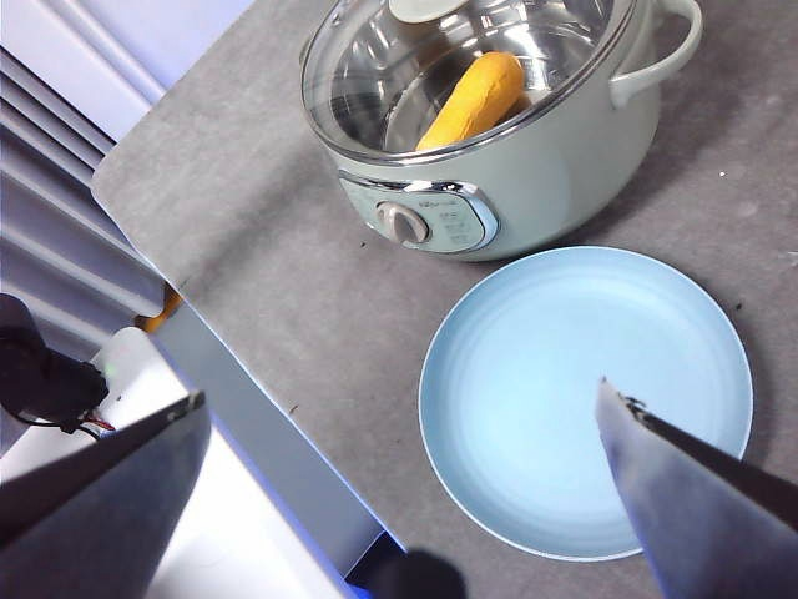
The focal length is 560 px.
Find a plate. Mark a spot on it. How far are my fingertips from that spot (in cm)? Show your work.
Where the fingertips would meet: pixel (408, 406), depth: about 13.4 cm
Plate: pixel (586, 399), depth: about 35.9 cm
Ahead = object depth - fingertip depth = 35.9 - 13.4 = 22.5 cm
Right of the fingertips: about 11.3 cm
Down from the fingertips: about 3.9 cm
Distance = sqrt(ahead^2 + right^2 + down^2) = sqrt(22.5^2 + 11.3^2 + 3.9^2) = 25.5 cm
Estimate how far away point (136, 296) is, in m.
1.533
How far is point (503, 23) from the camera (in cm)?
46.5
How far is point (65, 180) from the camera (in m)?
1.319
